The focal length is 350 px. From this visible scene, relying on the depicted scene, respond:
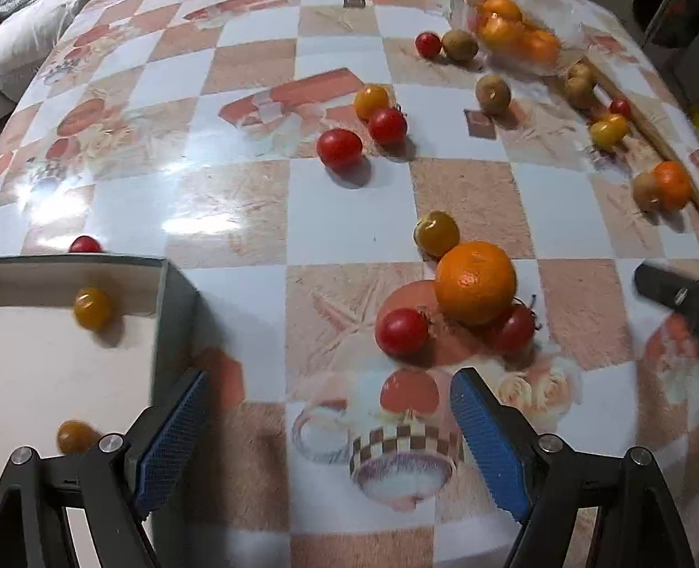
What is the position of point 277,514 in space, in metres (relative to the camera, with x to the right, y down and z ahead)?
(-0.031, 0.104, 0.129)

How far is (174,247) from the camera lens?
0.543 ft

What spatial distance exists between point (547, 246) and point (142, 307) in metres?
0.218

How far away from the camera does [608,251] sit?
174mm

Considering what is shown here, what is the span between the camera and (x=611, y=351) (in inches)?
6.11

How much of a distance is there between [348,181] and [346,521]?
168 millimetres

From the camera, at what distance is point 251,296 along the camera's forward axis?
0.522 ft

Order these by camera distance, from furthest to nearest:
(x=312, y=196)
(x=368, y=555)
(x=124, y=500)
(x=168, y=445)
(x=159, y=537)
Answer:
(x=312, y=196)
(x=368, y=555)
(x=159, y=537)
(x=168, y=445)
(x=124, y=500)

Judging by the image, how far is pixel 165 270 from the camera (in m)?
0.124

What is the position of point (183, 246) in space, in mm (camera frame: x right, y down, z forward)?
(-86, -19, 166)

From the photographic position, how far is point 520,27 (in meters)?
0.194

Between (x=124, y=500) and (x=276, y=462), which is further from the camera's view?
(x=276, y=462)

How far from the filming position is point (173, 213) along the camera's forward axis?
171mm

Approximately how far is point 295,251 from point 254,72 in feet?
0.477

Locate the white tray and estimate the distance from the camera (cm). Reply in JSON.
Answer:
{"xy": [40, 372], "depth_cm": 13.6}

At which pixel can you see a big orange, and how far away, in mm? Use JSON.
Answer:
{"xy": [474, 281], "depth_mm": 134}

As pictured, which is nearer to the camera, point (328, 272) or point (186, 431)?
point (186, 431)

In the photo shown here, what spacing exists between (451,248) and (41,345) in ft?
0.761

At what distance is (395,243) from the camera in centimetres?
17.0
